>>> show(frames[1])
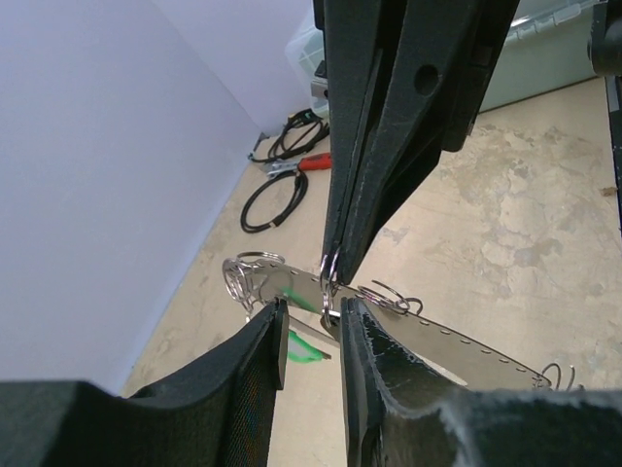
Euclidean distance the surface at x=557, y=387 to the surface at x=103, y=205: 730 millimetres
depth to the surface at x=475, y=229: 482 millimetres
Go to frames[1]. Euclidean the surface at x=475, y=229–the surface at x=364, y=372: 440 millimetres
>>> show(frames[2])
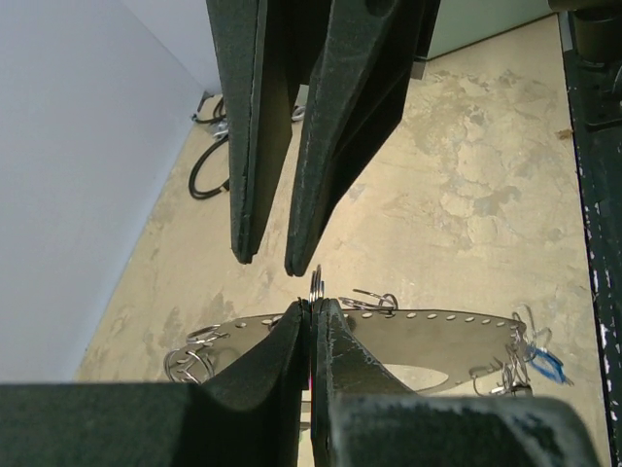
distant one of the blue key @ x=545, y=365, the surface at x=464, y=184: the surface at x=464, y=184
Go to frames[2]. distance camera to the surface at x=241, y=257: 126 millimetres
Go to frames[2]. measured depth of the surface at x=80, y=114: 763 millimetres
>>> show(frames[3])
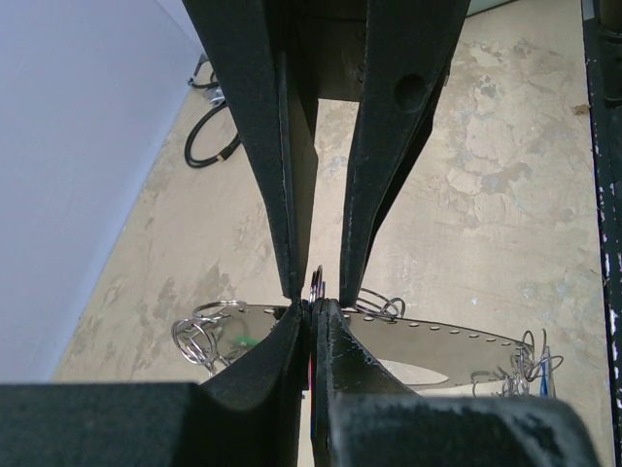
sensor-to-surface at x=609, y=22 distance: 374 millimetres
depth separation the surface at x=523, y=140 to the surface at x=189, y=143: 362 millimetres
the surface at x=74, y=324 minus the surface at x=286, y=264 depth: 571 millimetres
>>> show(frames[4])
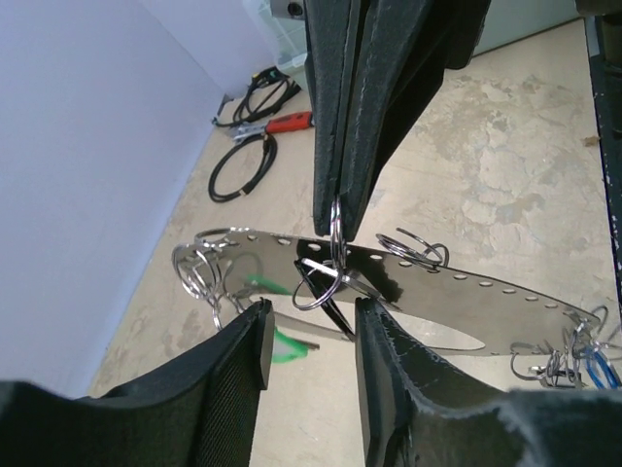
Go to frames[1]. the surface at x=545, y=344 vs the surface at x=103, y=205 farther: the surface at x=103, y=205
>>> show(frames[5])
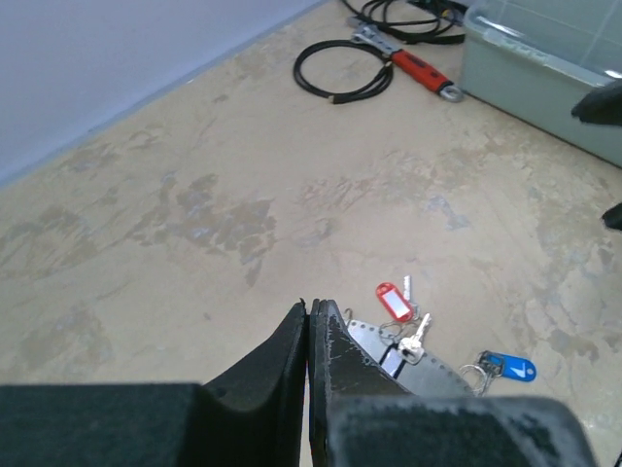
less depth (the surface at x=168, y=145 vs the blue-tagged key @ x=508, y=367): the blue-tagged key @ x=508, y=367
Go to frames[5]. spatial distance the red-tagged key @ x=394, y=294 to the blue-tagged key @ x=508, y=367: 131 millimetres
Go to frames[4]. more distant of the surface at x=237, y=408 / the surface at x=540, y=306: the surface at x=540, y=306
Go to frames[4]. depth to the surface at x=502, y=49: 542 millimetres
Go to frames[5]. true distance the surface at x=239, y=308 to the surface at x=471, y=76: 450 millimetres
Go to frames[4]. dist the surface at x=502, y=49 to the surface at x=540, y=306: 500 millimetres
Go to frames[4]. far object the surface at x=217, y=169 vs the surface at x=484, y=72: the surface at x=217, y=169
